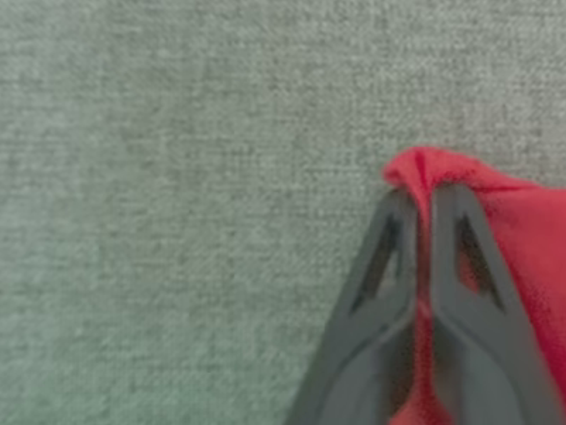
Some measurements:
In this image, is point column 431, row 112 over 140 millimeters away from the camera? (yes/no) No.
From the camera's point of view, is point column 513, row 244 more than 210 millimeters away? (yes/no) No.
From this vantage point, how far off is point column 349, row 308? From where the picture was taken, point column 349, row 308 is about 82 millimeters away.
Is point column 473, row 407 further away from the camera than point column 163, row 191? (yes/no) No.
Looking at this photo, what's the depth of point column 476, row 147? The camera's distance to point column 476, row 147 comes out to 101 millimeters.
